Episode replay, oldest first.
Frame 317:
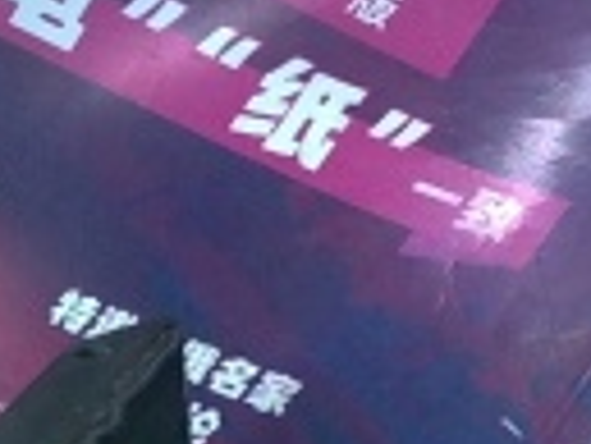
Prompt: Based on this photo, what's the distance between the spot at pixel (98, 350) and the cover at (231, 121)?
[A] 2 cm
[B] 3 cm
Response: [B] 3 cm

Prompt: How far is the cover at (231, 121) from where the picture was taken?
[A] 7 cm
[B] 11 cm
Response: [B] 11 cm

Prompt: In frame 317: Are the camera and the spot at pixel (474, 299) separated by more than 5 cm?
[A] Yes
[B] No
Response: [A] Yes

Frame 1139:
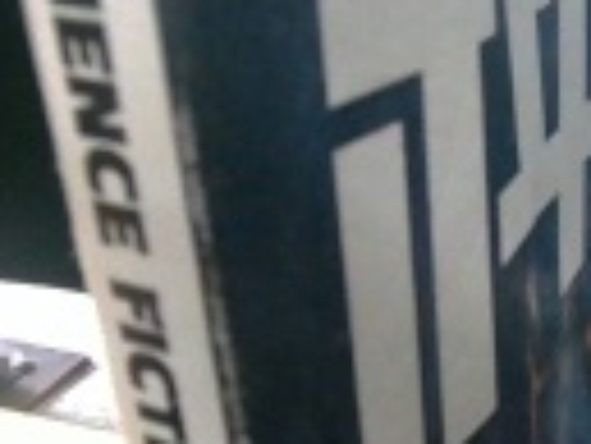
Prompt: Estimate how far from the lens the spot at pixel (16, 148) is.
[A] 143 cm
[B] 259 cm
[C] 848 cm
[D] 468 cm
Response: [A] 143 cm

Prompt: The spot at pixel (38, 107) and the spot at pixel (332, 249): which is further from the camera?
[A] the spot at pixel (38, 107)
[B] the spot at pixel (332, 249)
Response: [A] the spot at pixel (38, 107)

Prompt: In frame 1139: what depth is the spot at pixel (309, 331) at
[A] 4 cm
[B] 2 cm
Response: [A] 4 cm

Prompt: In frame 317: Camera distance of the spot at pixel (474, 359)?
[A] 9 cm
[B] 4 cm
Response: [A] 9 cm

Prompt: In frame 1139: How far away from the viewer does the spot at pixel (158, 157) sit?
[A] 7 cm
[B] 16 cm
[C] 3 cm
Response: [C] 3 cm

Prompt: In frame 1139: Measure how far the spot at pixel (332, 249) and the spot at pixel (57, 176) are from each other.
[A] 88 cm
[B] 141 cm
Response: [B] 141 cm

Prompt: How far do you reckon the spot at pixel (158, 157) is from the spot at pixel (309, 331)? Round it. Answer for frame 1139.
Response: 1 cm

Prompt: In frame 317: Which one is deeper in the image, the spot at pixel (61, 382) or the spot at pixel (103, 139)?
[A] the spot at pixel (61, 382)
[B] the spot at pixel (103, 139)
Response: [B] the spot at pixel (103, 139)

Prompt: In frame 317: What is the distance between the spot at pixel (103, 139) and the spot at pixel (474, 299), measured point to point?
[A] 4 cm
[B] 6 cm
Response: [A] 4 cm

